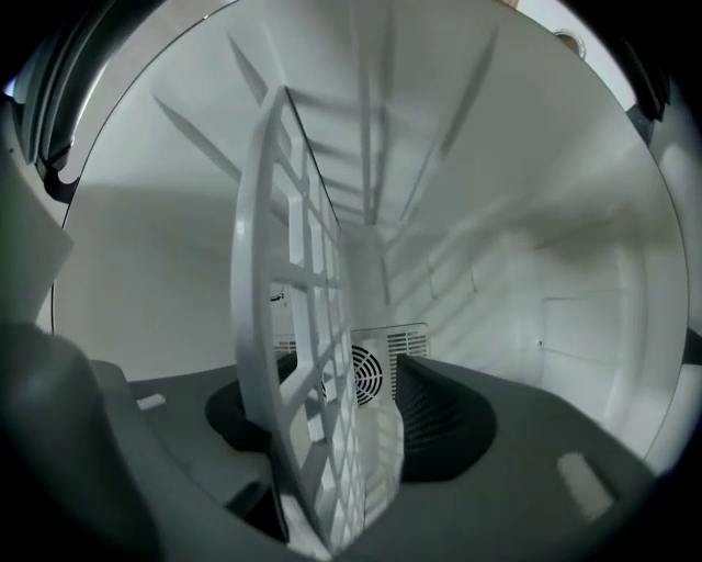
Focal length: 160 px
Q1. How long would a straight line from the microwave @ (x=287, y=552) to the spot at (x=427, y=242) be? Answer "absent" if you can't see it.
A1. absent

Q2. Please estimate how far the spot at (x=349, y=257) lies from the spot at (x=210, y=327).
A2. 0.183 m

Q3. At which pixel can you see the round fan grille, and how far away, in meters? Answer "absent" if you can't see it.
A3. (x=368, y=373), 0.183 m

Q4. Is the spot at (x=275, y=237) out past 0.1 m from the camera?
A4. yep

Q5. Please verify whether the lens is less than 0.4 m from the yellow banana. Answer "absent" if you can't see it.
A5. absent

